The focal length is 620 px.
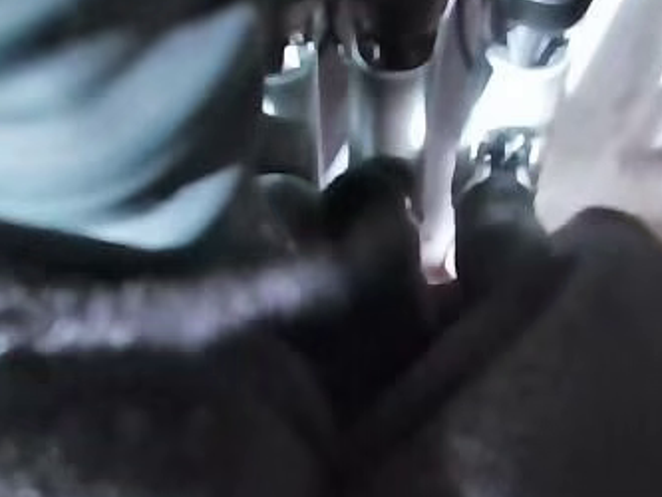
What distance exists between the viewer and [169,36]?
6.2 centimetres

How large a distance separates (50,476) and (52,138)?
3.6 cm

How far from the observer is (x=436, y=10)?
102 mm

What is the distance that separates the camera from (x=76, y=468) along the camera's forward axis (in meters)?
0.066

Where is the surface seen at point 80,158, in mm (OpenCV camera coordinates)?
(-26, -9, 66)

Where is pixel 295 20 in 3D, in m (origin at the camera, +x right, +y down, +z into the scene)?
(-0.005, -0.030, 0.091)

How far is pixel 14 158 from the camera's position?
6.4 centimetres

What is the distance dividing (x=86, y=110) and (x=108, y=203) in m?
0.013

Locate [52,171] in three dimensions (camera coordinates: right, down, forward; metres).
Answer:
(-0.029, -0.008, 0.066)

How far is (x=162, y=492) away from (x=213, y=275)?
27 mm

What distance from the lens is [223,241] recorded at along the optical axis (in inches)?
3.15

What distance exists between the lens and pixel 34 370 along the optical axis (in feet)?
0.231

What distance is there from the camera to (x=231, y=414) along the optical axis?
0.076 meters

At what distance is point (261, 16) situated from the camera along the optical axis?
73 mm

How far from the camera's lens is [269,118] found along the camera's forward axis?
11.3 centimetres
